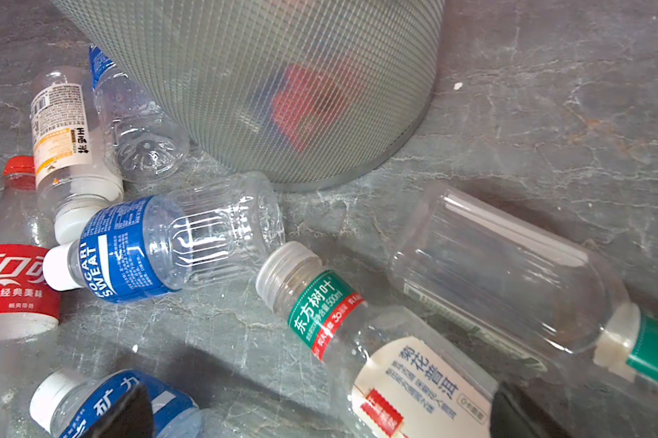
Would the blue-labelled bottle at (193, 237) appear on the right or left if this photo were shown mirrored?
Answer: right
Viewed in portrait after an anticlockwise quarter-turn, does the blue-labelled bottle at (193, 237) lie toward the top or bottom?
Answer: bottom
